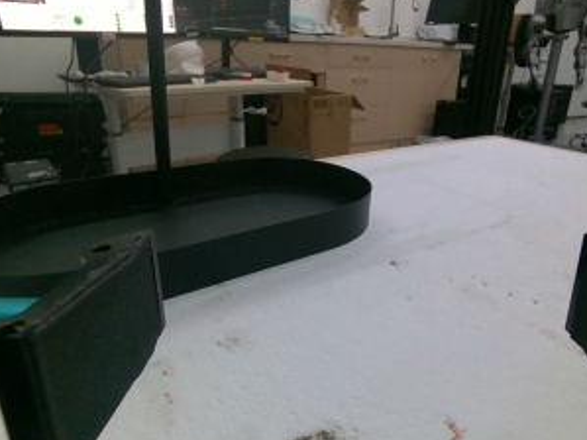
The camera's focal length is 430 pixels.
**Question:** The surface at (332, 262) and the surface at (256, 48): which is further from the camera?
**Answer:** It's the surface at (256, 48).

**Question:** The surface at (48, 199) and the surface at (65, 109): which is further from the camera?
**Answer:** It's the surface at (65, 109).

**Question:** The surface at (383, 393) and the surface at (89, 36): which is further from the camera?
**Answer:** It's the surface at (89, 36).

**Question:** From the camera, how far is the surface at (2, 20)?
**Answer:** The surface at (2, 20) sits about 1.39 m away.

**Question:** Measure the straight-line distance from the surface at (89, 36) to the surface at (2, 20).
**Answer:** About 0.25 m.

